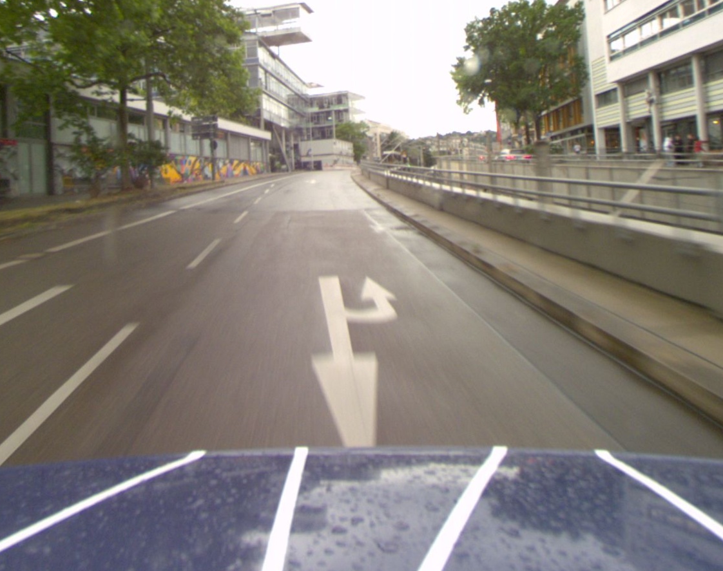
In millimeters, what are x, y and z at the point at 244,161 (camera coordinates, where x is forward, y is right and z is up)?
(54019, -11315, 11649)

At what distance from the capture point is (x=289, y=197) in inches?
923

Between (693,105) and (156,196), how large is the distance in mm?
32081

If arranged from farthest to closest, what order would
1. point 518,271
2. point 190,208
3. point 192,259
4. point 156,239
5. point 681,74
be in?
point 681,74
point 190,208
point 156,239
point 192,259
point 518,271

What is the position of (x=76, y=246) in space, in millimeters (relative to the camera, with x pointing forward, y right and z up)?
(11674, -5911, 765)

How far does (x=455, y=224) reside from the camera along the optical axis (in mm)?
12585

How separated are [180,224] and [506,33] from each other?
5485 cm

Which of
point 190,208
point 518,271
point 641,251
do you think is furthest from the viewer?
point 190,208

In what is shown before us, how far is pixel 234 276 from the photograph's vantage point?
8.41 meters

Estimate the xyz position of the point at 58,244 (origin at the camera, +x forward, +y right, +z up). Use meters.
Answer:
(12.06, -6.49, 0.83)

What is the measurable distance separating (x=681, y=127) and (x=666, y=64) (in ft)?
22.2

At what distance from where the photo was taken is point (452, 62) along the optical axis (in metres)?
68.5

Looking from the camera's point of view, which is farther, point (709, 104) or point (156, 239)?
point (709, 104)

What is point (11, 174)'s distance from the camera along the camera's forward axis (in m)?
23.1

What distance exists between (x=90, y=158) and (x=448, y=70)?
210 ft

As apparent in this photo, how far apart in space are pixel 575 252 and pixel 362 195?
54.8 ft

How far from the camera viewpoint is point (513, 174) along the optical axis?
34821 mm

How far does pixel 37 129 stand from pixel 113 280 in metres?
22.2

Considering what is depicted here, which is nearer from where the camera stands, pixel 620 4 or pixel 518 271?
pixel 518 271

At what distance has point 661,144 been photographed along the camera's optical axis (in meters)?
39.5

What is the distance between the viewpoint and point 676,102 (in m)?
37.7

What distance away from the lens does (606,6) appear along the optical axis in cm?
4238

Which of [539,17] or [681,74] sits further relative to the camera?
[539,17]
